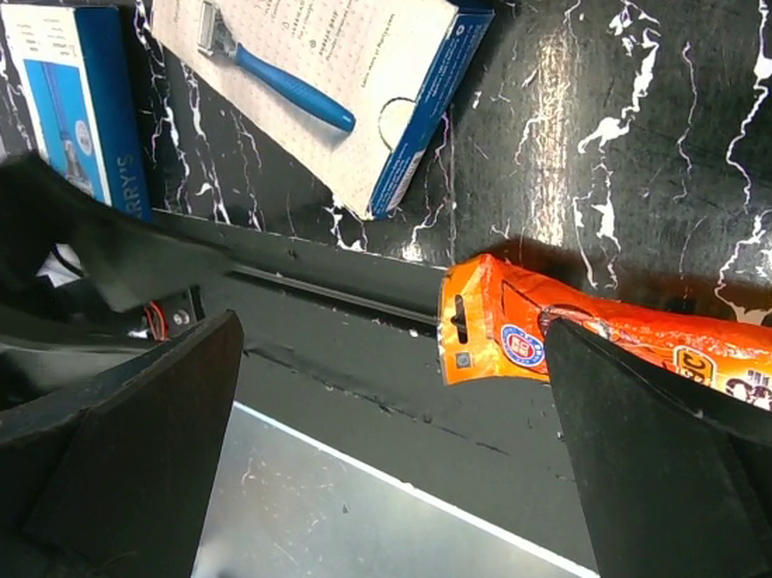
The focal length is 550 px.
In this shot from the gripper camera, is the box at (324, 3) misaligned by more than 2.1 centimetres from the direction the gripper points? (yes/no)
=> yes
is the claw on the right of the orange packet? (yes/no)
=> no
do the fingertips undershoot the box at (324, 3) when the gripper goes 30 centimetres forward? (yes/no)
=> no
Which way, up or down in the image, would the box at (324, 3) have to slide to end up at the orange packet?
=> down
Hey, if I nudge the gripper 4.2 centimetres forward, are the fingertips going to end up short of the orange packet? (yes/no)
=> yes
